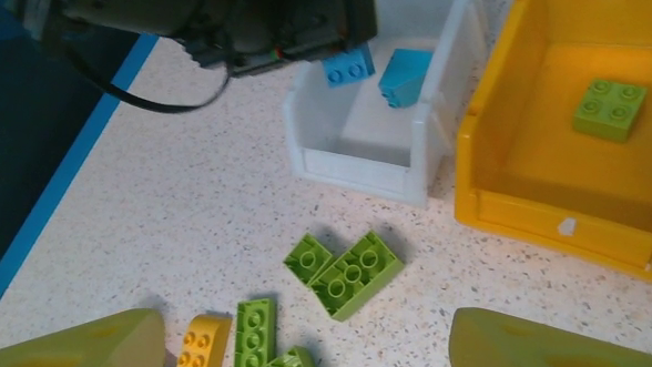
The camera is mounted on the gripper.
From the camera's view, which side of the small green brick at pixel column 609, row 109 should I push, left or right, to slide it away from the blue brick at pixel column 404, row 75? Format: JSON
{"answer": "left"}
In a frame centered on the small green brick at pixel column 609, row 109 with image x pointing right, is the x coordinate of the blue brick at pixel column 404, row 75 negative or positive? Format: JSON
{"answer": "negative"}
